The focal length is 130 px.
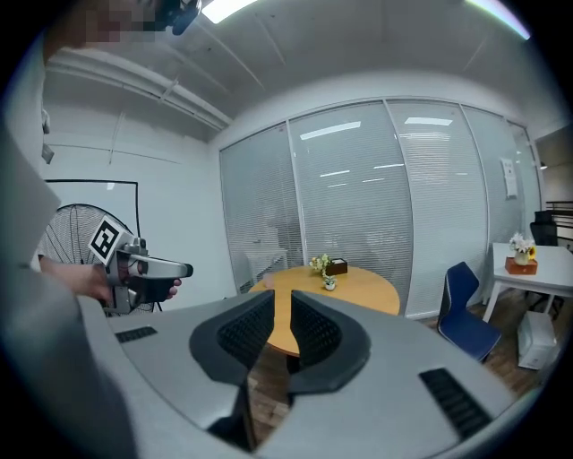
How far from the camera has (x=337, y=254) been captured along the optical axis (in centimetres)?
133.1

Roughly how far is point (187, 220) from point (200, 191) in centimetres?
47.1

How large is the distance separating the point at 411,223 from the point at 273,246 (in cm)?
150.0

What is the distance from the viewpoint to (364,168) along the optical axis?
116.3 centimetres

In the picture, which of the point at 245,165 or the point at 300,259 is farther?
the point at 245,165

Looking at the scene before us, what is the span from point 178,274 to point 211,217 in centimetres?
189.4

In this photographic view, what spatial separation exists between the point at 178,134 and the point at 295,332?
237.2 centimetres

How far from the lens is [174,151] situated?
131.6cm

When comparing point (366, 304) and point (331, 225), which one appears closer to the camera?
point (366, 304)

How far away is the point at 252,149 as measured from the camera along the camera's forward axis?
159.7 cm

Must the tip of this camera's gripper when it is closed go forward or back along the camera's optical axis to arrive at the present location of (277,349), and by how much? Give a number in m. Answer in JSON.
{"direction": "forward", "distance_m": 0.339}

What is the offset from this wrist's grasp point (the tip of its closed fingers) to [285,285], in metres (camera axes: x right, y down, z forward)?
(0.000, 0.393, 0.888)

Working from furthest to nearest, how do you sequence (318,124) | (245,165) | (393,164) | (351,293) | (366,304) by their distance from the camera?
1. (245,165)
2. (318,124)
3. (393,164)
4. (351,293)
5. (366,304)

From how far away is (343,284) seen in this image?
888 millimetres

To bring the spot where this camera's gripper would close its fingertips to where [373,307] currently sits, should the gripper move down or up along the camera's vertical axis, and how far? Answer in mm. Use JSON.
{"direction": "down", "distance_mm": 366}

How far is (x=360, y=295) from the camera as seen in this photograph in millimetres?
718

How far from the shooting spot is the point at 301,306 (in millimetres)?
92

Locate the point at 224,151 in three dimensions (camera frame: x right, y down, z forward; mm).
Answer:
(-925, -1134, 1776)

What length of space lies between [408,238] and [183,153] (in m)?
2.849

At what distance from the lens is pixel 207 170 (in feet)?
5.978

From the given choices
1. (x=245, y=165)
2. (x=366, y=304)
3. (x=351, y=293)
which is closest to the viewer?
(x=366, y=304)

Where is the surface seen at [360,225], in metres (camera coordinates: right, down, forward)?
(0.728, -0.021, 1.229)

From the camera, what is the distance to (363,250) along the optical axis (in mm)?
1232

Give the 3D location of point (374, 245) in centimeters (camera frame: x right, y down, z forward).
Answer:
(87.3, 17.3, 119.1)

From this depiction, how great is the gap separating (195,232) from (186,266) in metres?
1.703

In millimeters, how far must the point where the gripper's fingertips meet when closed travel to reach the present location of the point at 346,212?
1326
